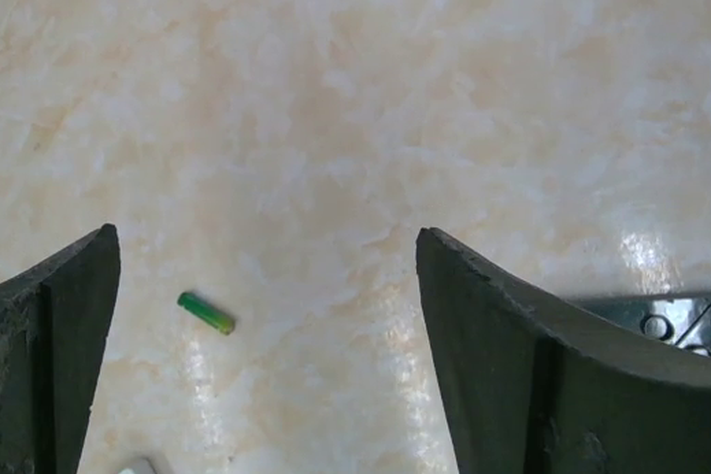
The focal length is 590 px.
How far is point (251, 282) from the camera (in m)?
0.40
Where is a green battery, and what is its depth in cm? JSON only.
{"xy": [191, 303], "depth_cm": 40.6}
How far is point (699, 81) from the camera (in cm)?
32.0
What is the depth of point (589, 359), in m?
0.07
